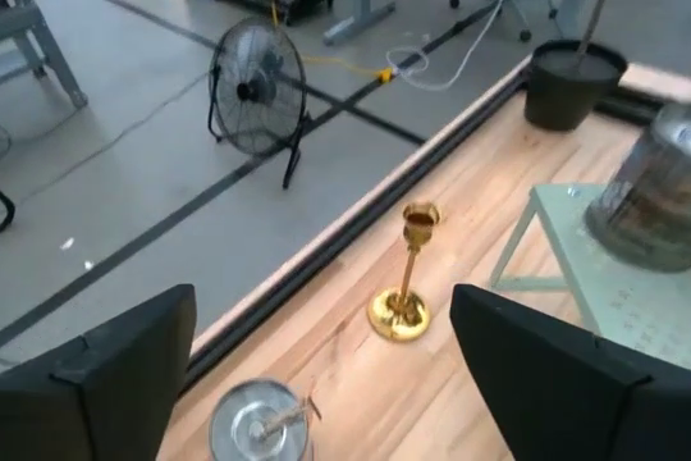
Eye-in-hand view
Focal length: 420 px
1. To close the horizontal gap between the tin can at <640, 217> and the gripper by moving only the tin can at <640, 217>, should it be shifted left or right?
(A) right
(B) left
B
2. If I slice the image with a vertical cut through the gripper, which piece, right or left, would contain the tin can at <640, 217>?
(A) right
(B) left
A
